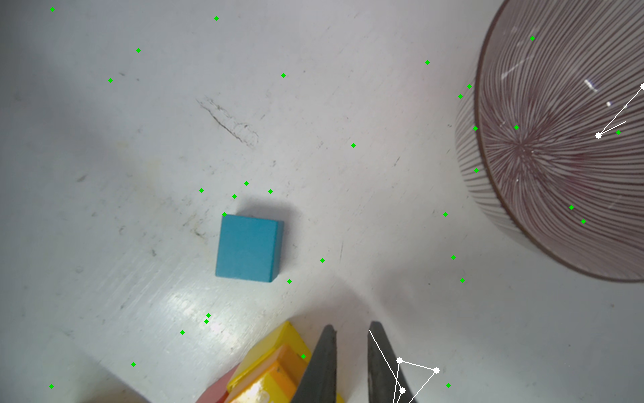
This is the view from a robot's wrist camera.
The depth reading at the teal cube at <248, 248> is 4 inches.
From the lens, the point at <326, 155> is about 5 inches away.
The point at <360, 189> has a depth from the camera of 5 inches.
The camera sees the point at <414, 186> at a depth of 5 inches.
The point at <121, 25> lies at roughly 5 inches from the camera.
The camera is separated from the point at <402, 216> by 5 inches.
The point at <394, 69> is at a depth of 5 inches.
